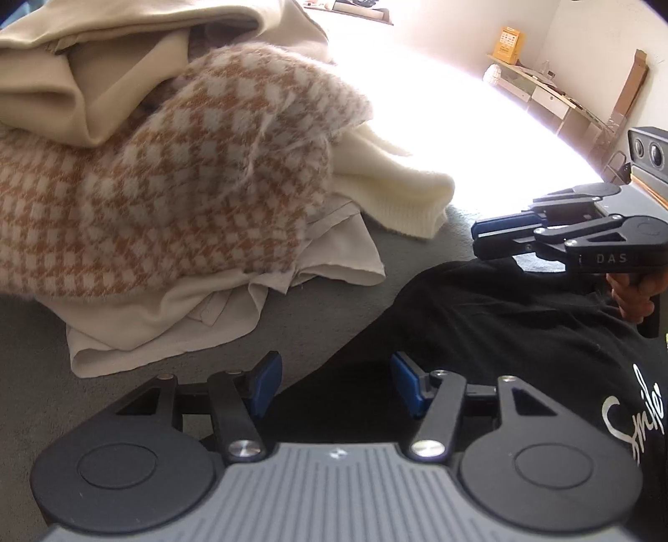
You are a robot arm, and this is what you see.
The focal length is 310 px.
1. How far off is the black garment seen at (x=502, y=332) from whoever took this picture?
204 mm
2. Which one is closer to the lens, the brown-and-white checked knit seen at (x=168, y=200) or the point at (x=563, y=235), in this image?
the brown-and-white checked knit seen at (x=168, y=200)
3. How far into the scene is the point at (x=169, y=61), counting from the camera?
94 mm
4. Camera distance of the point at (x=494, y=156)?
437 mm
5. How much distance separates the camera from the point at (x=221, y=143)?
106 mm
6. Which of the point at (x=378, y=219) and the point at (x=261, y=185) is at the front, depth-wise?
the point at (x=261, y=185)
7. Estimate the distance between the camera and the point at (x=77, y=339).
131 mm
